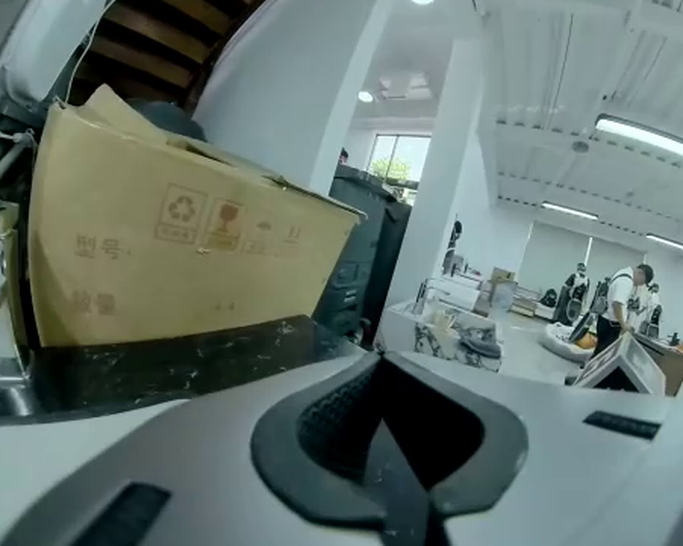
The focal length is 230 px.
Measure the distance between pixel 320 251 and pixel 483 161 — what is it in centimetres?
375.4

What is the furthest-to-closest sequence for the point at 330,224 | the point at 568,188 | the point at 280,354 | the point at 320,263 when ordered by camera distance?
1. the point at 568,188
2. the point at 320,263
3. the point at 330,224
4. the point at 280,354

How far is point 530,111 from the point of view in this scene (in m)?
1.637

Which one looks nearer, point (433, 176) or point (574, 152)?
point (433, 176)

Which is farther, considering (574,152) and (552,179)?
(552,179)

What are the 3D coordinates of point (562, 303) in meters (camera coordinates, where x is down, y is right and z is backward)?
(0.851, 4.906, -3.778)

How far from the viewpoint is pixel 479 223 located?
17.302 feet

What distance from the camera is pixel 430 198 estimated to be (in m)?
1.239

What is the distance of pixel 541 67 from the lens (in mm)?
1028

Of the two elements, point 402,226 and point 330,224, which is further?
point 402,226

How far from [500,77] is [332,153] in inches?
89.15

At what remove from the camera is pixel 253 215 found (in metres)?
0.322

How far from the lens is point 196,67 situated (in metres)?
1.132

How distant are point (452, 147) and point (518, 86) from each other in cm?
154.2

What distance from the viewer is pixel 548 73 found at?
40.88 inches

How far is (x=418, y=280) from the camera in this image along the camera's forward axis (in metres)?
1.308

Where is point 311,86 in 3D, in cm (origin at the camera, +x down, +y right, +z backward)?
(-66.0, -12.9, -66.6)

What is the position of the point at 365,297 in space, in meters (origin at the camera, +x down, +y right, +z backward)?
(0.166, 0.161, -1.538)

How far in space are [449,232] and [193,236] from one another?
4.446 ft

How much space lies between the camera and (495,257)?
200.25 inches

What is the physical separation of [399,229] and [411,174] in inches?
177.10

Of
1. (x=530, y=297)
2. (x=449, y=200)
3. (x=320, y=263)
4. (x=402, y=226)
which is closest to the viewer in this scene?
(x=320, y=263)

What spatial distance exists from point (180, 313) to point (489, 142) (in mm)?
3629
